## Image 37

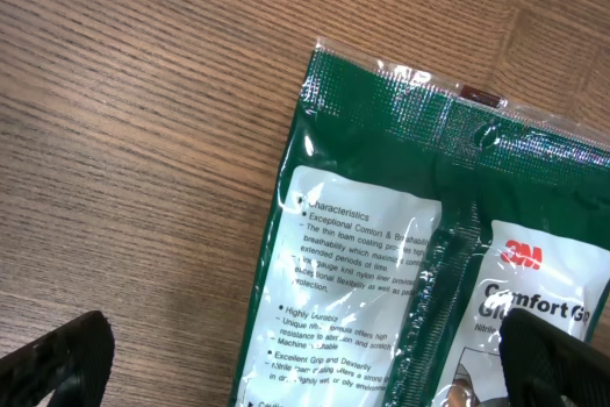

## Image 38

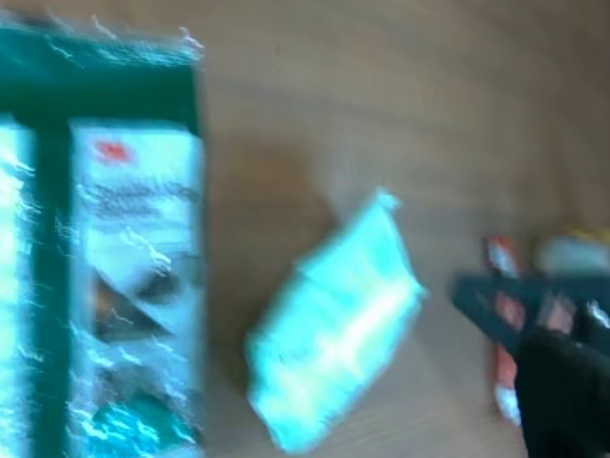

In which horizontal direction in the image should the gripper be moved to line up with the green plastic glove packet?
Left
